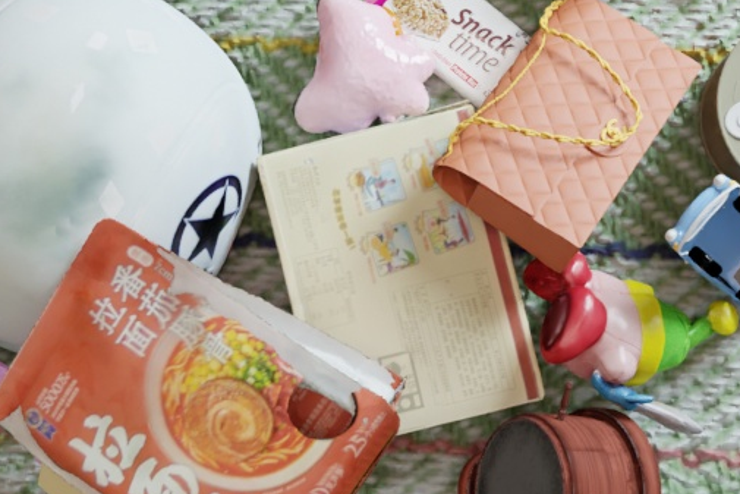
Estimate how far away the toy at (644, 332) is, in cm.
89.9
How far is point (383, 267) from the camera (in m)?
0.90
